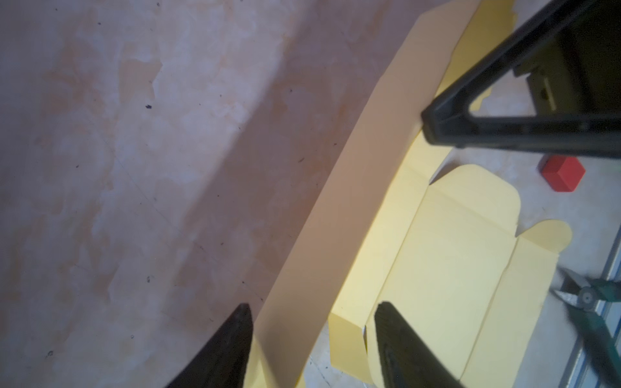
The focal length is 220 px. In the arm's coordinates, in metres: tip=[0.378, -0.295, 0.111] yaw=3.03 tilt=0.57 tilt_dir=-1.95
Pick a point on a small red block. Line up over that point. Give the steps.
Small red block: at (563, 170)
Spot straight below the gripper: (314, 315)
Offset right in the picture ≈ 0.286 m
Offset up in the picture ≈ 0.081 m
Picture right, in the arm's axes = (cos(yaw), sin(yaw)) = (cos(3.03), sin(3.03)) = (-0.994, 0.111)
Picture up, in the arm's axes = (-sin(yaw), cos(yaw)) = (-0.111, -0.994)
Move = offset right × picture right + offset up × picture up = 0.286 × (-0.994, 0.111) + 0.081 × (-0.111, -0.994) = (-0.293, -0.049) m
Target = tip + move = (0.378, -0.295) + (-0.293, -0.049) = (0.085, -0.344) m
Distance to move = √((-0.293)² + (-0.049)²) = 0.297 m
Lined up to begin with (within 0.02 m)? 0.297 ≥ 0.02, so no
